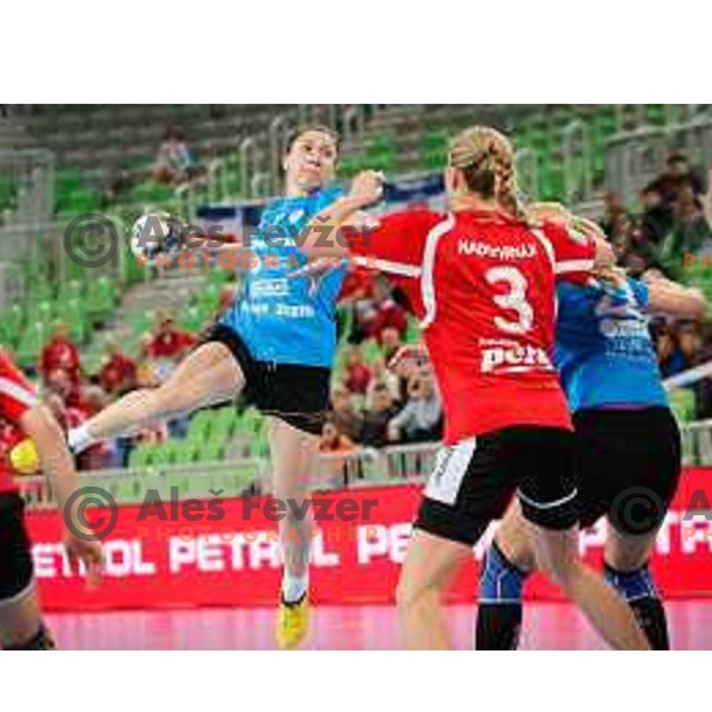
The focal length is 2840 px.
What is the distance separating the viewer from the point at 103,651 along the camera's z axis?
439 inches

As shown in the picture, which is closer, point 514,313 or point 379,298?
point 514,313

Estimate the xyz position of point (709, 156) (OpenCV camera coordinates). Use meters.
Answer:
(1.45, -0.82, 11.62)

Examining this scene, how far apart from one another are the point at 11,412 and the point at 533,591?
249 centimetres

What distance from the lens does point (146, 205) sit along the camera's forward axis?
470 inches

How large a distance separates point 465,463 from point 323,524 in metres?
2.49

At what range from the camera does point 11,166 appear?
12.1 meters

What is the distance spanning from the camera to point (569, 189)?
1137cm

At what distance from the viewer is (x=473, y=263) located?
945 cm

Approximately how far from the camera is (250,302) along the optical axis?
1156 centimetres

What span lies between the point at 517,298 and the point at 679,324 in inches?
80.0

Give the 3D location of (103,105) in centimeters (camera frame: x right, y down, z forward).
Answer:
(-104, -103, 1173)

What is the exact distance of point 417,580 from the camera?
906cm

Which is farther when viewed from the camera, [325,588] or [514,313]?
[325,588]

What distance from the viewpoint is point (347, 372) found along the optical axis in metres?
11.6

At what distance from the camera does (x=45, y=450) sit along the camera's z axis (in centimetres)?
891

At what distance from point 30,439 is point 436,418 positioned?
2365 mm

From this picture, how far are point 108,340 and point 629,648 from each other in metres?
3.05

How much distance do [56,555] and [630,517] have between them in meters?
2.46

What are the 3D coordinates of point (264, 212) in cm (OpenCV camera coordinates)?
(-38, -59, 1164)
